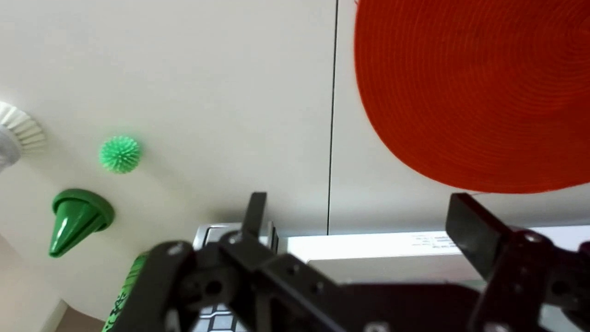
Would you say the countertop @ [230, 83] sits under 0.1m away from the camera?
A. No
B. Yes
A. No
Which has more distance from the camera: the point at [565, 310] or the green spiky ball @ [120, 154]?
A. the point at [565, 310]
B. the green spiky ball @ [120, 154]
B. the green spiky ball @ [120, 154]
I'm wondering how far the green spiky ball @ [120, 154] is from the red mat @ [484, 92].
A. 1.33m
B. 2.58m
C. 0.69m
D. 0.35m
D. 0.35m
How far back from the lens is the red mat @ [484, 92]?
A. 0.31m
B. 0.15m
A. 0.31m
